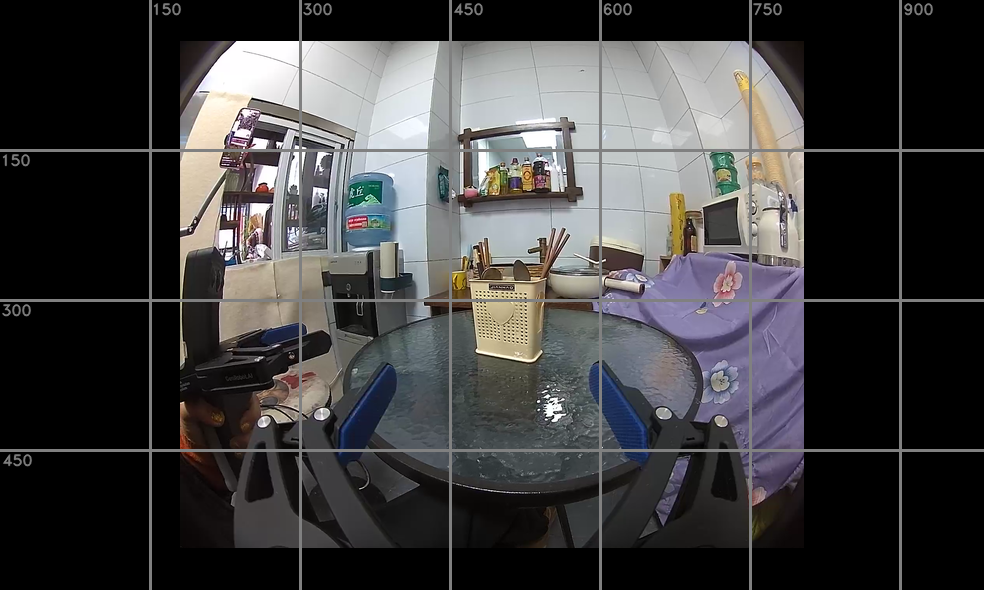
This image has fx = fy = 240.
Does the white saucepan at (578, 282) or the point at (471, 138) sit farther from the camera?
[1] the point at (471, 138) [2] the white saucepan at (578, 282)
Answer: 1
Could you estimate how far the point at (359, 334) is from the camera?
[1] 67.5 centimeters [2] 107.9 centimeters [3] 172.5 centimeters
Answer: 2
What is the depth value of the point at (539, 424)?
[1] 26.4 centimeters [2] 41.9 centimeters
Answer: 1
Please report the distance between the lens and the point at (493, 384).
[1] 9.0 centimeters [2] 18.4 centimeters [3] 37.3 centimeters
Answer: 3
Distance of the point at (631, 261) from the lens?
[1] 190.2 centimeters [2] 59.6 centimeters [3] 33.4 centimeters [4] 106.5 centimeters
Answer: 4
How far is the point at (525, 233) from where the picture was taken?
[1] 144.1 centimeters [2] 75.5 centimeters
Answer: 1
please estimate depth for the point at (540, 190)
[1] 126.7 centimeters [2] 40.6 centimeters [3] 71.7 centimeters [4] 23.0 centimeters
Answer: 1
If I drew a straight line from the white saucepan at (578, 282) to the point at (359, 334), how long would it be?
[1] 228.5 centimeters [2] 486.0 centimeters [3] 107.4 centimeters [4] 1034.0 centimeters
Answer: 3
